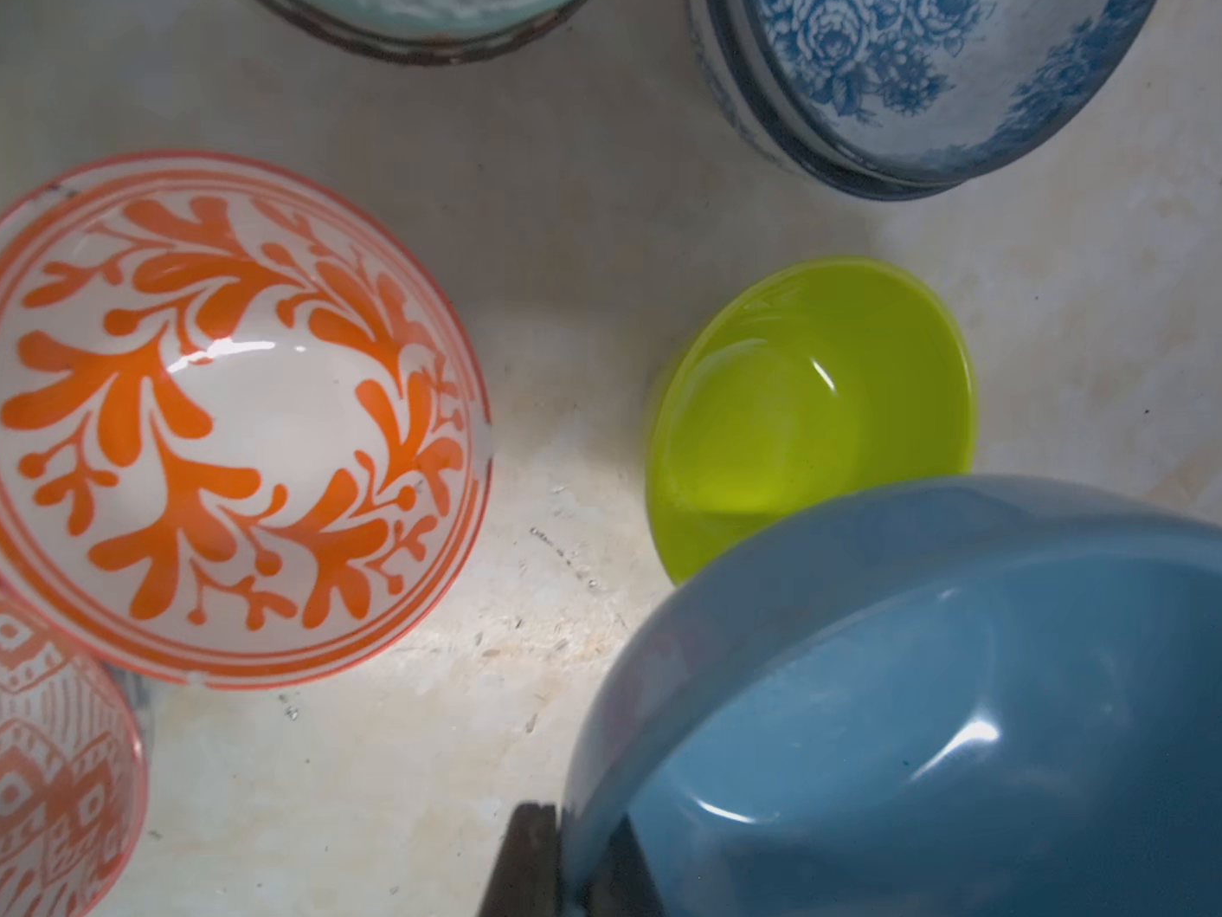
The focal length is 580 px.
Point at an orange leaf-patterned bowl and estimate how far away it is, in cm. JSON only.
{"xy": [206, 392], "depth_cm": 16.4}
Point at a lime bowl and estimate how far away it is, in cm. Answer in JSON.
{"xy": [818, 397], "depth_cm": 21.5}
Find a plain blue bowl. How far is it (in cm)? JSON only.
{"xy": [979, 735], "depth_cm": 11.4}
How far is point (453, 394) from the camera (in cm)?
14.8
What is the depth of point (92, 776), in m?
0.18
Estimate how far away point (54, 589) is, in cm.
13.3
